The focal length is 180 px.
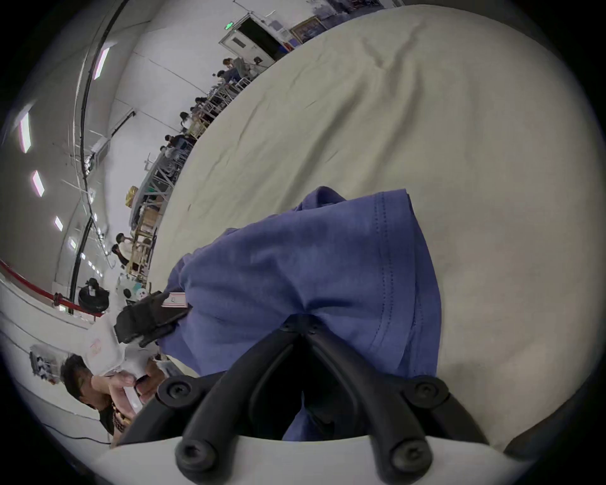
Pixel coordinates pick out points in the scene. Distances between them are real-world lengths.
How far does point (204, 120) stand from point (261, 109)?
18.383 ft

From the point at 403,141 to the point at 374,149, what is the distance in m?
0.025

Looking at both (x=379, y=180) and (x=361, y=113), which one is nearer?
(x=379, y=180)

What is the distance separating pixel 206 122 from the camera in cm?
406.1

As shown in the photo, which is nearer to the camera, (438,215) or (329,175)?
(438,215)

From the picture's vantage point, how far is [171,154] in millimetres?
4557

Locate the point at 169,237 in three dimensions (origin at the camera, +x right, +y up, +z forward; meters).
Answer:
(-0.481, 0.018, 0.533)

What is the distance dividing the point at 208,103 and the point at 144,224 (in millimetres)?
3964

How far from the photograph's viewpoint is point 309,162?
171 millimetres

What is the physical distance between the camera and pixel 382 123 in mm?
129

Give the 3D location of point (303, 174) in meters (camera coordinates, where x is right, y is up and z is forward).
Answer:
(0.001, 0.069, 0.171)

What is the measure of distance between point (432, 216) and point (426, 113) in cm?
10.1

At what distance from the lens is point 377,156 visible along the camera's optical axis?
12.4cm

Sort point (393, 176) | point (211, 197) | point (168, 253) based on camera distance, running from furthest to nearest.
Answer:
point (168, 253) > point (211, 197) > point (393, 176)

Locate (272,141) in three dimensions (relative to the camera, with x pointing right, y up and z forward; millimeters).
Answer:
(-46, 154, 243)

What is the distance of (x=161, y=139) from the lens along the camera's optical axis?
5993 mm

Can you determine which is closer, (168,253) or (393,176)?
(393,176)

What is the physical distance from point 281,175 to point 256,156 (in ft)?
0.323

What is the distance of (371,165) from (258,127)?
0.943 feet

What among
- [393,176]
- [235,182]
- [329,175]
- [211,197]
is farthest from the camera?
[211,197]

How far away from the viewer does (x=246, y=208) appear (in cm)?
22.0

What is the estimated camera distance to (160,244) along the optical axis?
26.63 inches

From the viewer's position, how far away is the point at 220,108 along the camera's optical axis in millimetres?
4075
